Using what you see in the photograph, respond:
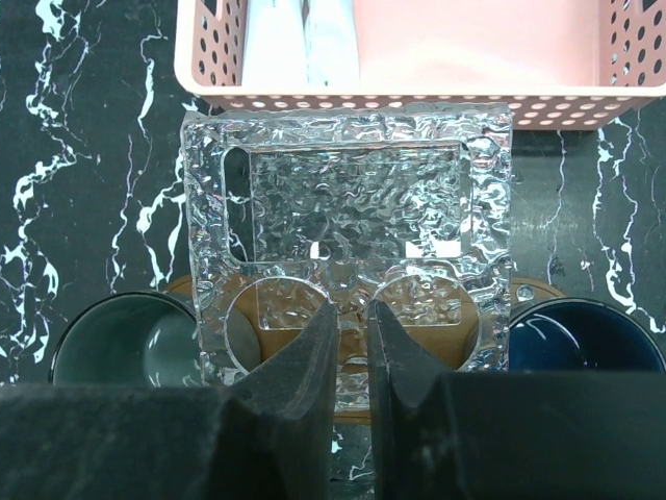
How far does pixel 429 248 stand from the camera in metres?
0.141

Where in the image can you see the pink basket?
(437, 99)

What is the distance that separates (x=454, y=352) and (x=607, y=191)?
0.246m

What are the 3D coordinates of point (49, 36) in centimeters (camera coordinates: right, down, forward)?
(-23.4, -17.6, 38.6)

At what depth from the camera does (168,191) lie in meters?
0.361

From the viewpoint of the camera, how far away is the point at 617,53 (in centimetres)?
29.4

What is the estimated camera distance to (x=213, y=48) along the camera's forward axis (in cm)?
30.4

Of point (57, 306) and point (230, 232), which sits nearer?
point (230, 232)

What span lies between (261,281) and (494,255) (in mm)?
74

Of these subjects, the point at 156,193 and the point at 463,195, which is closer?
the point at 463,195

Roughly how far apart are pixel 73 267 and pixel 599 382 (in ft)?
1.320

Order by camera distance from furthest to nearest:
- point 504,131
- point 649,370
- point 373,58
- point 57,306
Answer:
point 57,306
point 373,58
point 649,370
point 504,131

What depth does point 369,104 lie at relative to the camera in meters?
0.280

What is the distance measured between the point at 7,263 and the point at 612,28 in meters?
0.489

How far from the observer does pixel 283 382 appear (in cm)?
8.2

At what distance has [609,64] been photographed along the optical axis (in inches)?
11.97

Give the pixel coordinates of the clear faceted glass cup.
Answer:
(355, 198)

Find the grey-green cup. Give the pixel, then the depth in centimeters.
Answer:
(121, 339), 27.9 centimeters

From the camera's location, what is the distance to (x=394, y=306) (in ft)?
0.472

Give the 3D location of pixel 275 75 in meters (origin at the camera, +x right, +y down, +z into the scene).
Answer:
(-0.041, -0.124, 0.326)

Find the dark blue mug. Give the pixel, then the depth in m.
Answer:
(584,339), 0.265 m
